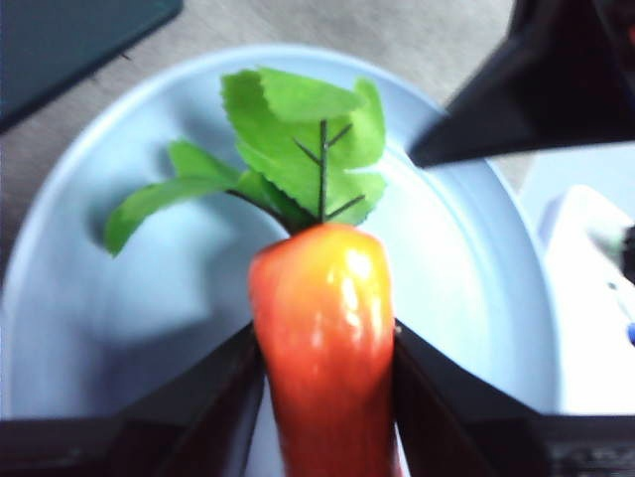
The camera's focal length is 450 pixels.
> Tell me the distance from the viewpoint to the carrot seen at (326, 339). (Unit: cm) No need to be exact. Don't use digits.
Ten centimetres.
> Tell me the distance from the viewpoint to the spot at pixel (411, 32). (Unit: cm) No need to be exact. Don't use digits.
Thirty-eight centimetres.
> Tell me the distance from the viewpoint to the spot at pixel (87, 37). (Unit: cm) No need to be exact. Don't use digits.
Twenty-five centimetres.
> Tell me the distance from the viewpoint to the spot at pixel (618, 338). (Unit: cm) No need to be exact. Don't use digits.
Thirty-three centimetres.
